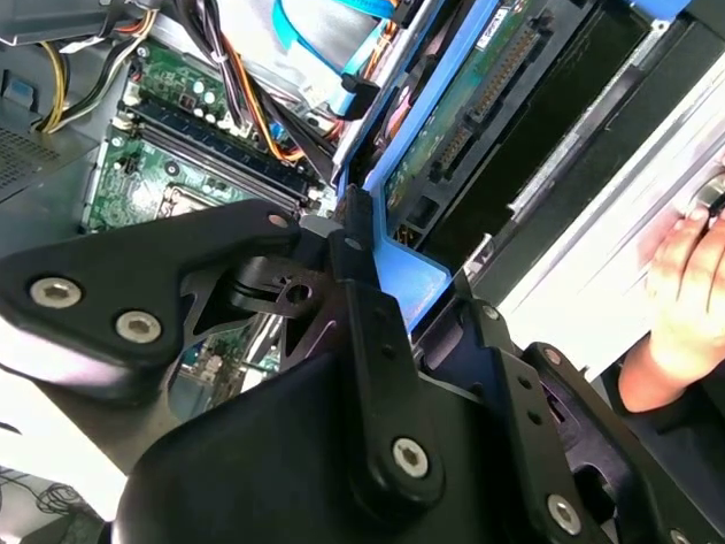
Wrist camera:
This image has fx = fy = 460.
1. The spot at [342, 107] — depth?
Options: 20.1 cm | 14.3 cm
14.3 cm
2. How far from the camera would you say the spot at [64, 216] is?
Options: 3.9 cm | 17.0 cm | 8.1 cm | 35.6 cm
35.6 cm
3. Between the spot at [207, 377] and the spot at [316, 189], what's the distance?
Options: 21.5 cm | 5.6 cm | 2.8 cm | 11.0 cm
21.5 cm
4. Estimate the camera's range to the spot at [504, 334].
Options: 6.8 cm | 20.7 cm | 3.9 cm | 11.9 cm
11.9 cm
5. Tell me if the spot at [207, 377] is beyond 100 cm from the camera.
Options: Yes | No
No
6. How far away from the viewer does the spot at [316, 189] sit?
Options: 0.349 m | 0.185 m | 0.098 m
0.349 m
